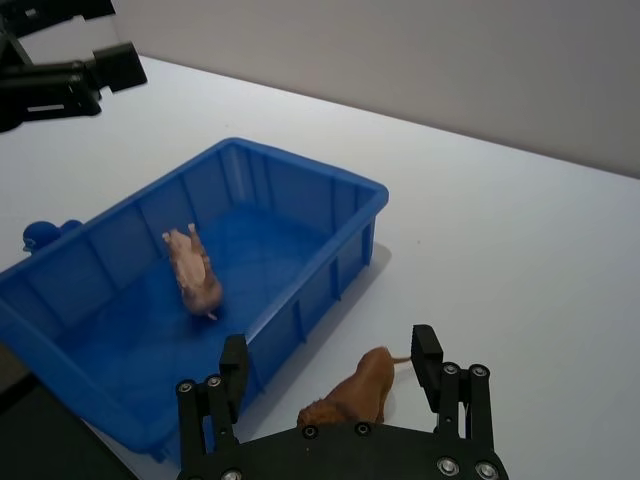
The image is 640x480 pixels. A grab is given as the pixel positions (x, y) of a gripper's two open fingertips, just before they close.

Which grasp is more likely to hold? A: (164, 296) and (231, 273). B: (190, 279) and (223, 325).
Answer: A

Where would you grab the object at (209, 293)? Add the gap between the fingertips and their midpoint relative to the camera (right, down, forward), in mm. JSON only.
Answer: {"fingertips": [[162, 283], [223, 261]], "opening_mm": 50, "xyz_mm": [-100, 26, 319]}

